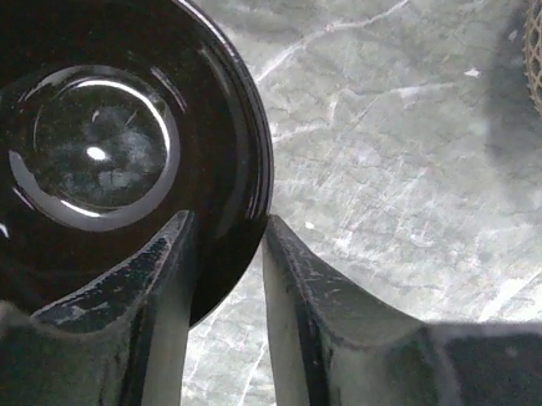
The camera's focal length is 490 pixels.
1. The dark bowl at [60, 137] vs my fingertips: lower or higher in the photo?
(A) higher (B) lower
(A) higher
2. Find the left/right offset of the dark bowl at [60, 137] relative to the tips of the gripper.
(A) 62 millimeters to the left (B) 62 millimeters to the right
(A) 62 millimeters to the left
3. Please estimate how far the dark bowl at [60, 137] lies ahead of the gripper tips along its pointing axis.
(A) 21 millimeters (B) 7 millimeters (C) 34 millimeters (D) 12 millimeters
(C) 34 millimeters
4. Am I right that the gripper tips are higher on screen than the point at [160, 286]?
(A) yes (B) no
(A) yes
